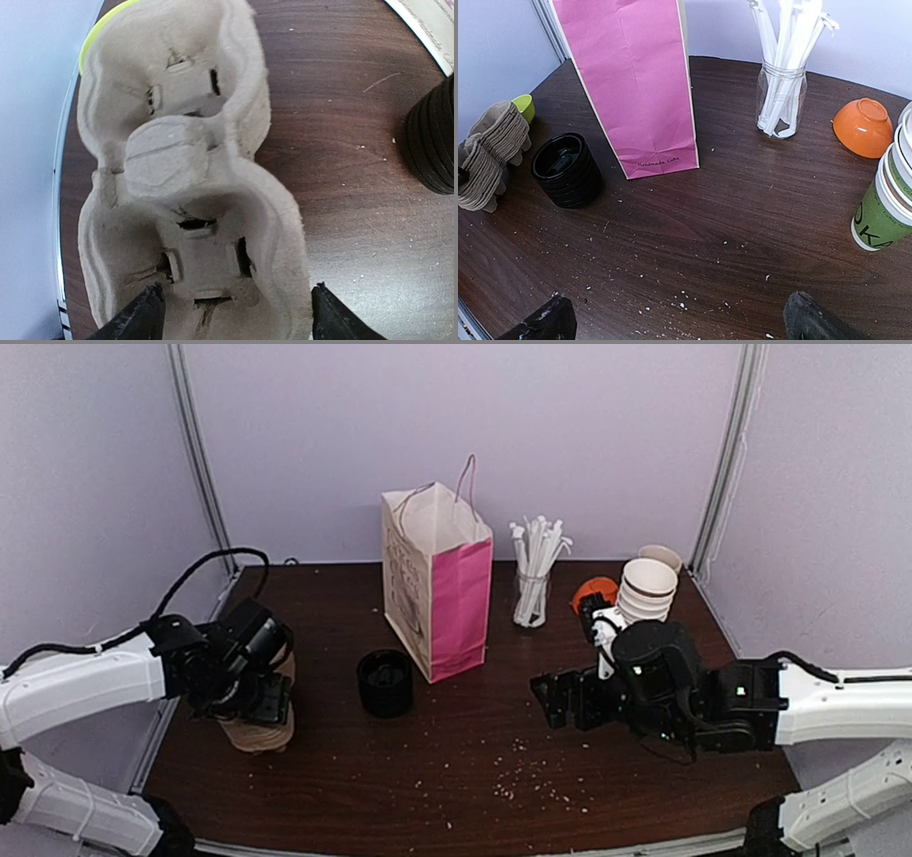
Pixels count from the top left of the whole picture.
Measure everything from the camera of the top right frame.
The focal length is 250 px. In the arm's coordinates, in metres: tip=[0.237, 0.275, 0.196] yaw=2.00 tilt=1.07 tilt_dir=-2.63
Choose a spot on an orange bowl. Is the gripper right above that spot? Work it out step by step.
Orange bowl: pixel (862, 127)
Going straight down, the gripper lands at: (709, 331)
Gap right in the image ≈ 0.270 m
Gap up in the image ≈ 0.237 m
Image right, in the arm's axes = (cos(yaw), sin(yaw)) = (cos(2.00), sin(2.00)) = (-0.416, 0.909)
Image up, in the arm's axes = (-sin(yaw), cos(yaw)) = (-0.909, -0.416)
Move = gap right × image right + gap up × image up = 0.270 × (-0.416, 0.909) + 0.237 × (-0.909, -0.416) = (-0.328, 0.147) m
Target = tip + move = (0.237, 0.275) + (-0.328, 0.147) = (-0.091, 0.422) m
Distance to move = √((-0.328)² + 0.147²) = 0.359 m
Lined up (within 0.02 m)? 0.359 ≥ 0.02, so no
